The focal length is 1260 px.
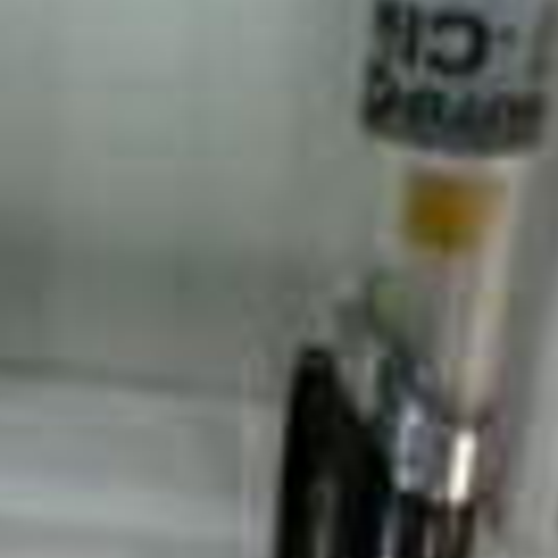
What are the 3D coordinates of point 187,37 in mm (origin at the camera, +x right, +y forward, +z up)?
(-8, 103, 20)

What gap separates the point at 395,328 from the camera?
85mm

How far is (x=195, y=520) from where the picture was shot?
101 mm

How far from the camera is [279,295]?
0.111 metres

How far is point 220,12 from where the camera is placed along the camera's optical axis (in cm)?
10.2

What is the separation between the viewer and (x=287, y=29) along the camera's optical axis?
0.102 m

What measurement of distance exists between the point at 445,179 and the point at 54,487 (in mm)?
44

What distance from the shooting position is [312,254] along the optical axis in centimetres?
11.0

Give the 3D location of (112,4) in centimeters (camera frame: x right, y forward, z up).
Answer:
(-1.4, 10.3, 2.3)

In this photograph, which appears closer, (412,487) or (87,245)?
(412,487)

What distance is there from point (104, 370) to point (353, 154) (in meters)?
0.031

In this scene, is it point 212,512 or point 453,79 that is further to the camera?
point 212,512

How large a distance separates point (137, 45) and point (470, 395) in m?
0.041

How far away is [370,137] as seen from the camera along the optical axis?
8.0 cm

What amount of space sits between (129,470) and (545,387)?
0.113 ft

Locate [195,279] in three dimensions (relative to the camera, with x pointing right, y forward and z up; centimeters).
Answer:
(-0.7, 11.2, 0.0)

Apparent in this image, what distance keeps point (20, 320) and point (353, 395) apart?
1.57 inches

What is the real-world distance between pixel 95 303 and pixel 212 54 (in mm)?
26

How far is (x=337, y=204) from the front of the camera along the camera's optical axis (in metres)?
0.107

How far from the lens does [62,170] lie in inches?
4.30
